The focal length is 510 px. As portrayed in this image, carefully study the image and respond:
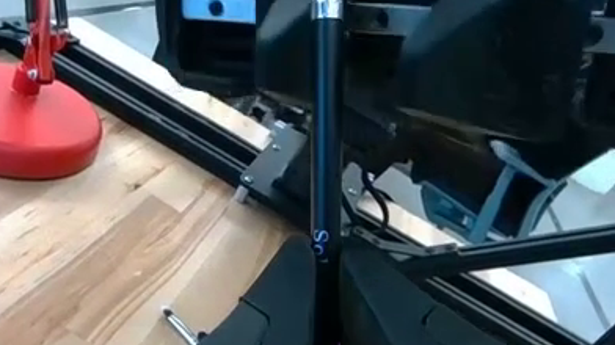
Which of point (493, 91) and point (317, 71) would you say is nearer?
point (317, 71)

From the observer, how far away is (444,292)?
53.3 centimetres

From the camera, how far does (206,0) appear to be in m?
0.18

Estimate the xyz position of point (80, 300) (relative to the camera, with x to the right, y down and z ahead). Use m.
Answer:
(-0.150, 0.085, 0.328)

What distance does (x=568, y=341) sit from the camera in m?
0.56

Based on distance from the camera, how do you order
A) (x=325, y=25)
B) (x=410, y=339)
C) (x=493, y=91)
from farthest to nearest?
(x=493, y=91) > (x=325, y=25) > (x=410, y=339)

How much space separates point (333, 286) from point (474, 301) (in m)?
0.50

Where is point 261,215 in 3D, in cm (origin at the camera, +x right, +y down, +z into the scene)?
(-4.8, 4.4, 51.9)

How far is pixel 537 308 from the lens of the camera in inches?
24.03

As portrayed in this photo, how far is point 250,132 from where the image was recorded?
2.119ft

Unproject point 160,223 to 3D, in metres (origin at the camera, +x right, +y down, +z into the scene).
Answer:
(-0.126, 0.044, 0.431)

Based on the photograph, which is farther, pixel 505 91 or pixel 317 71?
pixel 505 91

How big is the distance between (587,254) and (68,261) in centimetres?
45.4

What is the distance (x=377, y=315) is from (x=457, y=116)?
6.2cm

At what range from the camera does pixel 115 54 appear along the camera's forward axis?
654 millimetres

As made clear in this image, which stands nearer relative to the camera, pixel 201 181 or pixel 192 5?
pixel 192 5

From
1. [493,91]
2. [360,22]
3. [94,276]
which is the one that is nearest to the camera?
[493,91]

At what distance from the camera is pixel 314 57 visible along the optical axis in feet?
0.33

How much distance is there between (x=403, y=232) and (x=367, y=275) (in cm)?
53.0

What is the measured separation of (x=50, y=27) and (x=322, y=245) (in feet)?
1.34

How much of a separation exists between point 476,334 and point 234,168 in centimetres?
47.8

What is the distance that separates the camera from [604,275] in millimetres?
3142

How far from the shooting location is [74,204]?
39.8cm
